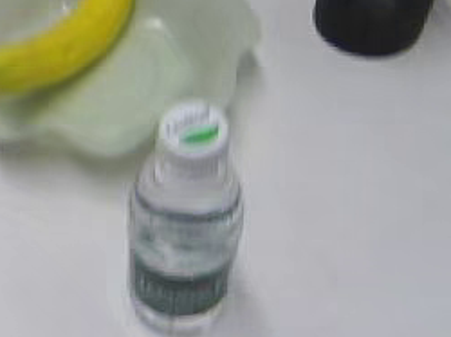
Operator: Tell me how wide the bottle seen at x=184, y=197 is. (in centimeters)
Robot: 5.5cm.
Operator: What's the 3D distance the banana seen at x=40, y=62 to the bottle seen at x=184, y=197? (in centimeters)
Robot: 20.6cm.
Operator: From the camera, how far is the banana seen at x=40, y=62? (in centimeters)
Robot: 57.6cm.
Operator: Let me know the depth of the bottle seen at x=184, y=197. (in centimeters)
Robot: 40.5cm.
